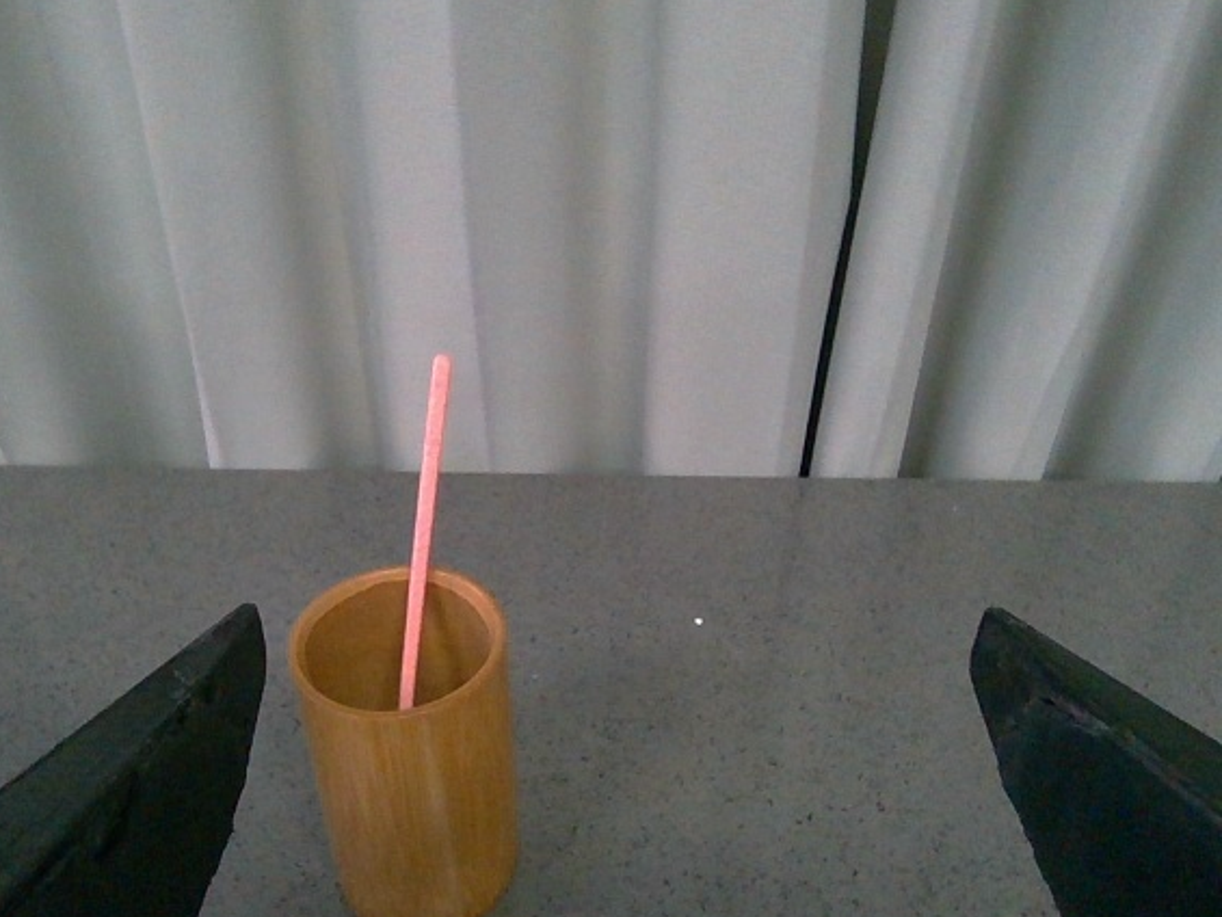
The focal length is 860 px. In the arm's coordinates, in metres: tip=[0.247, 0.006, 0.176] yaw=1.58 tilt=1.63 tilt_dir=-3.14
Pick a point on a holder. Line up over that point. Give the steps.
Holder: pixel (405, 794)
Where the gripper would land: below the picture
Offset right in the picture ≈ -0.057 m
Offset up in the picture ≈ 0.134 m
Picture right, in the arm's axes = (cos(yaw), sin(yaw)) = (cos(1.58), sin(1.58)) = (-0.009, 1.000)
Picture up, in the arm's axes = (-sin(yaw), cos(yaw)) = (-1.000, -0.009)
Move = offset right × picture right + offset up × picture up = -0.057 × (-0.009, 1.000) + 0.134 × (-1.000, -0.009) = (-0.133, -0.058) m
Goal = tip + move = (0.247, 0.006) + (-0.133, -0.058) = (0.114, -0.052) m
Distance to move = √((-0.133)² + (-0.058)²) = 0.145 m
Lined up before the move (within 0.02 m)? 0.145 ≥ 0.02, so no
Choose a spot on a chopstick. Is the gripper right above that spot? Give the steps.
Chopstick: pixel (418, 537)
Where the gripper would land: below the picture
Offset right in the picture ≈ -0.056 m
Offset up in the picture ≈ 0.211 m
Picture right, in the arm's axes = (cos(yaw), sin(yaw)) = (cos(1.58), sin(1.58)) = (-0.009, 1.000)
Picture up, in the arm's axes = (-sin(yaw), cos(yaw)) = (-1.000, -0.009)
Move = offset right × picture right + offset up × picture up = -0.056 × (-0.009, 1.000) + 0.211 × (-1.000, -0.009) = (-0.210, -0.058) m
Goal = tip + move = (0.247, 0.006) + (-0.210, -0.058) = (0.037, -0.052) m
Distance to move = √((-0.210)² + (-0.058)²) = 0.218 m
Lined up (within 0.02 m)? 0.218 ≥ 0.02, so no
